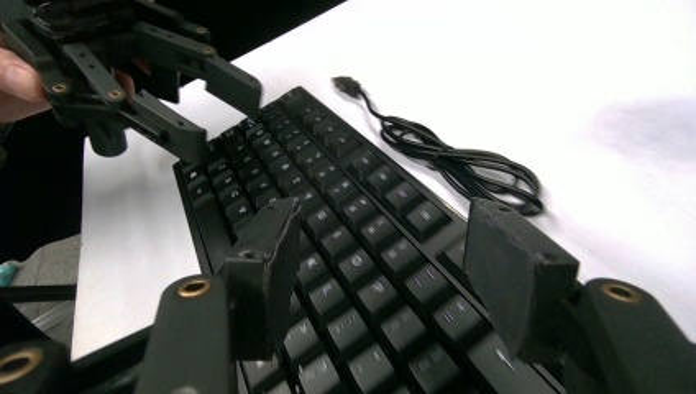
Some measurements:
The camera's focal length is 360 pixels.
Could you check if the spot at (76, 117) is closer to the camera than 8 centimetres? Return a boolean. False
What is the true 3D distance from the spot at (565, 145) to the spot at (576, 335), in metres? ~0.174 metres.
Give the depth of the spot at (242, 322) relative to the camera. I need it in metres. ~0.069 metres.
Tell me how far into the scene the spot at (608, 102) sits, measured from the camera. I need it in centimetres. ~21.7 centimetres.
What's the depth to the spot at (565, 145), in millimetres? ~205 millimetres.
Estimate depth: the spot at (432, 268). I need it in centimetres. ~15.4 centimetres.
